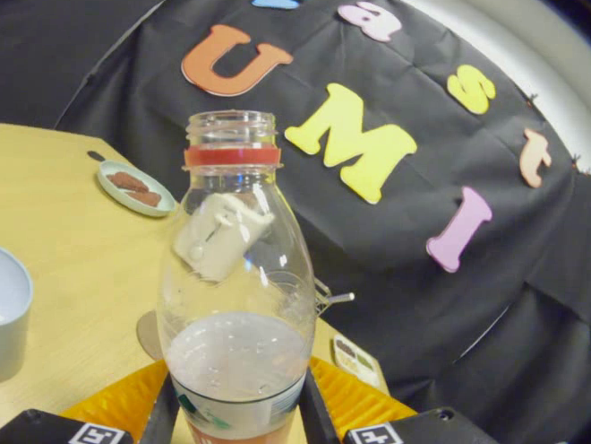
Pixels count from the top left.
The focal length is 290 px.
- Estimate how far from the lens the bottle @ (x=235, y=291) is. (in m)
- 0.086 m.
- how far away is the spot at pixel (x=261, y=57) from the camera in this shot
(in m)
- 0.825 m.
- The small dish @ (x=136, y=187) and the bottle @ (x=235, y=291): distance, in m?
- 0.632 m.
- Assess if the spot at pixel (x=54, y=304) is at a larger distance from the camera than the small dish @ (x=136, y=187).
- No.
- How much more distant than the spot at pixel (x=286, y=418) is the spot at pixel (x=87, y=105), in m?
- 0.723 m.
- Camera-to-spot at pixel (x=435, y=264) range, in m?
- 0.814 m.
